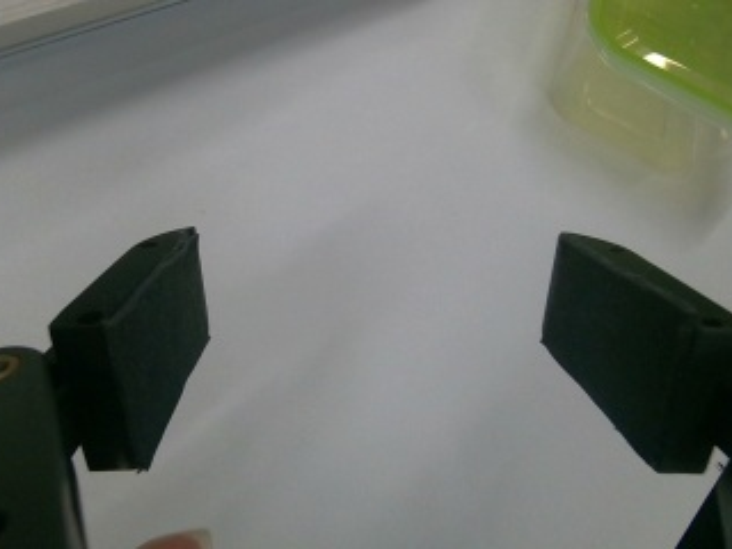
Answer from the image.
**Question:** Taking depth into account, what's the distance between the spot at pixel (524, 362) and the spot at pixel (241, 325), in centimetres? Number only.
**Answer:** 11.0

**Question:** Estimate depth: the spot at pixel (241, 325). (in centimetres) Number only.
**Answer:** 17.2

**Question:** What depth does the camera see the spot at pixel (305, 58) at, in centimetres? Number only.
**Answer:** 23.3

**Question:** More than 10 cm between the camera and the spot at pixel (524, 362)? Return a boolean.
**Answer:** True

